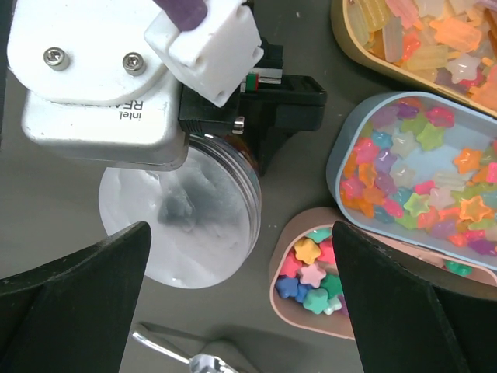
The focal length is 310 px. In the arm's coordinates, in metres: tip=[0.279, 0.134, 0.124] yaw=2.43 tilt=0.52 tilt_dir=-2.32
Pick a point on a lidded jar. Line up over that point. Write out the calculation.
Lidded jar: pixel (186, 225)
Going straight down, the gripper lands at: (240, 230)
Gap right in the picture ≈ -0.025 m
Gap up in the picture ≈ 0.002 m
Picture right, in the arm's axes = (cos(yaw), sin(yaw)) = (cos(2.43), sin(2.43)) = (-0.757, 0.653)
Picture up, in the arm's axes = (-sin(yaw), cos(yaw)) = (-0.653, -0.757)
Move = gap right × picture right + gap up × picture up = -0.025 × (-0.757, 0.653) + 0.002 × (-0.653, -0.757) = (0.018, -0.018) m
Target = tip + move = (0.279, 0.134) + (0.018, -0.018) = (0.297, 0.116) m
Length of the move = √(0.018² + (-0.018)²) = 0.025 m
Lined up before the move (within 0.02 m)? 0.025 ≥ 0.02, so no
